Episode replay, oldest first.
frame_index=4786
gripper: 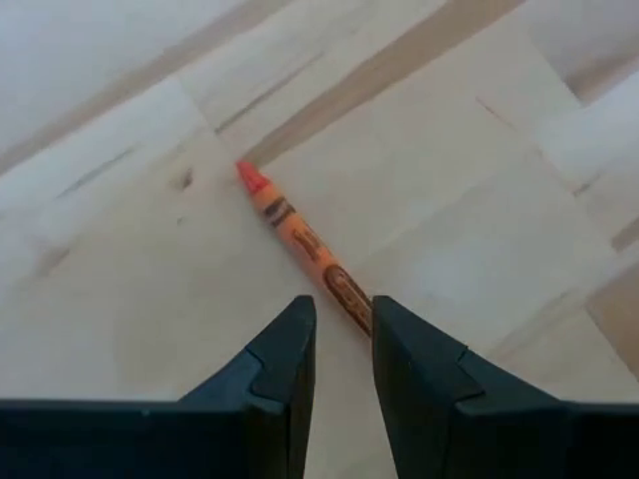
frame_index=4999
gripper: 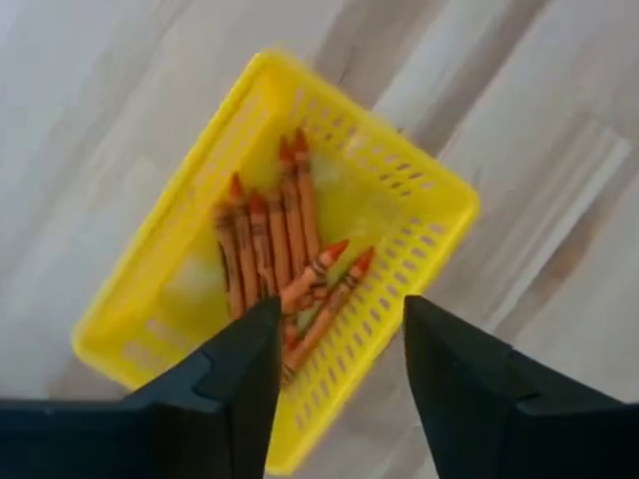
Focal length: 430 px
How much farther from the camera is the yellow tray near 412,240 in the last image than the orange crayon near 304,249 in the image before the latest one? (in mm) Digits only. 80
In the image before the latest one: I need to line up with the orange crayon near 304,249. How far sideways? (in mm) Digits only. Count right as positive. -11
